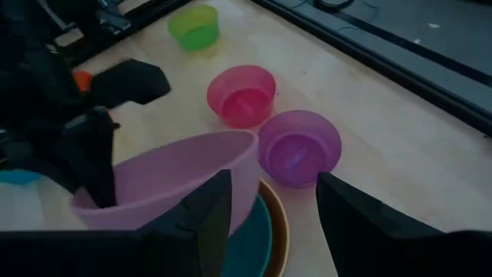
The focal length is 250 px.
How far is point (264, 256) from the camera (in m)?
0.241
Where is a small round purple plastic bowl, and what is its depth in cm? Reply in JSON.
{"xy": [300, 137], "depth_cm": 40.4}
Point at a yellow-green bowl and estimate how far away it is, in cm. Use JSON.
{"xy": [190, 37], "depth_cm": 55.9}
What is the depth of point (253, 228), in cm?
25.9
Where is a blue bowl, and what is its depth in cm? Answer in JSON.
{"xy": [247, 258], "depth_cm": 24.7}
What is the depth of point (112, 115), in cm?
51.0
